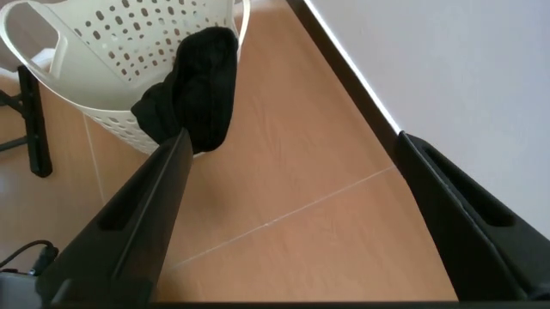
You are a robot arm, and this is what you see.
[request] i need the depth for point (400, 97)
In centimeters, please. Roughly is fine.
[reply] Roughly 74 cm
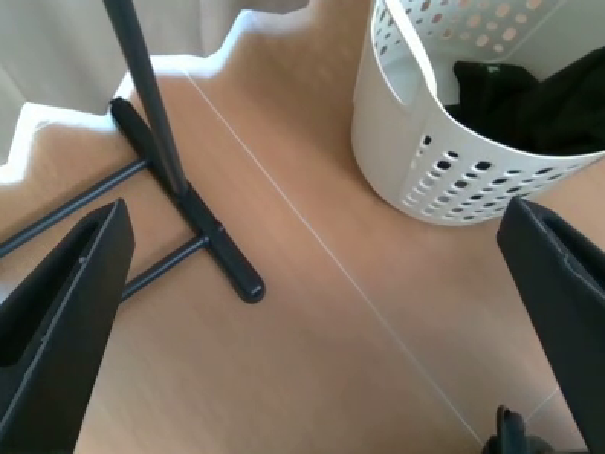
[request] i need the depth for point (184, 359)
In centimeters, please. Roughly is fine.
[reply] Roughly 73 cm
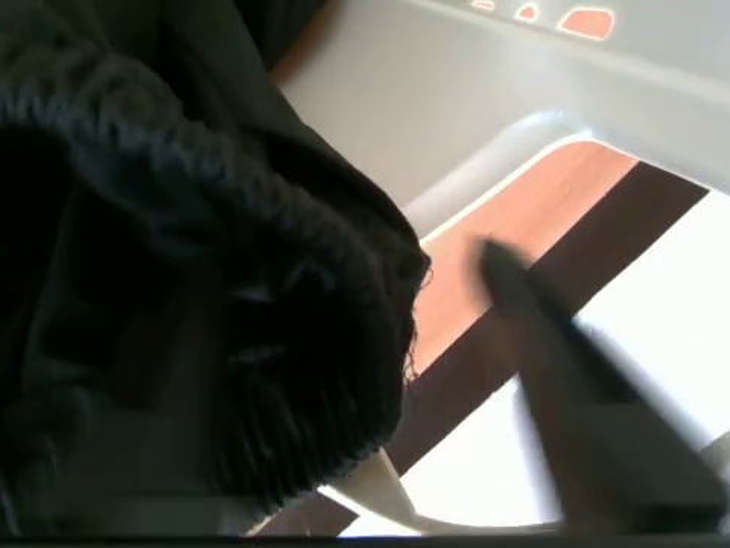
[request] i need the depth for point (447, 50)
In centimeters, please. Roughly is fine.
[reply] Roughly 26 cm
